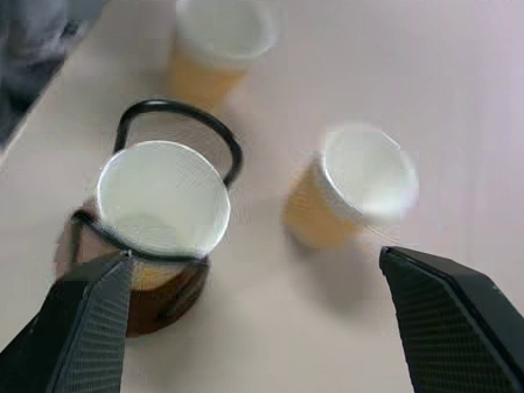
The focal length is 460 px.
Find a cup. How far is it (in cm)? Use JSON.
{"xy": [357, 186], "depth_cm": 33.9}
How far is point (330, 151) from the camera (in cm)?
32.4
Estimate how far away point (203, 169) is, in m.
0.261
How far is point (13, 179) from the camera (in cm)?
32.6
